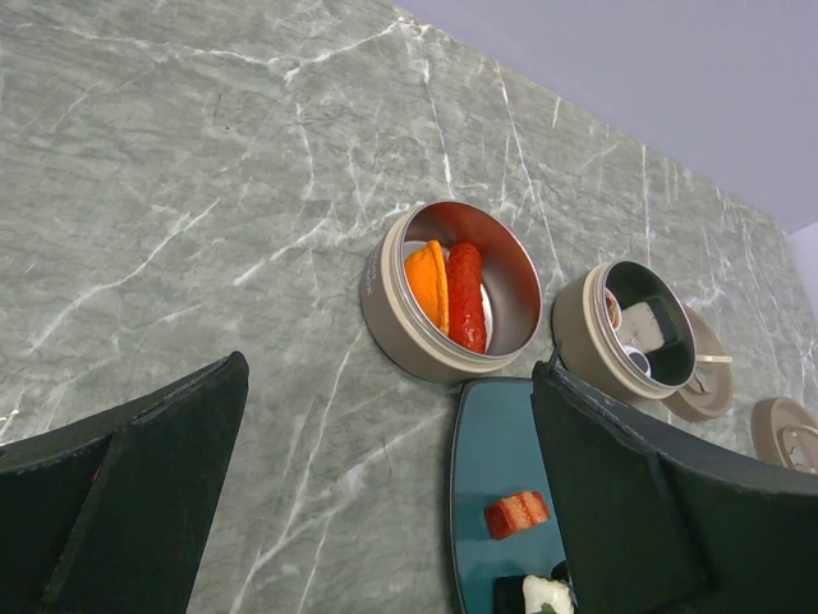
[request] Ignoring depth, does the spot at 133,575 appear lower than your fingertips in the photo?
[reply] Yes.
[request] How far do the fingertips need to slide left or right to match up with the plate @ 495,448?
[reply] Probably 6.1 centimetres to the right.
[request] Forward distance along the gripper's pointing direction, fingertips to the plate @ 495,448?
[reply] The plate @ 495,448 is 5.3 centimetres ahead.
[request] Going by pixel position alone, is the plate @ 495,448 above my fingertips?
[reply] No.
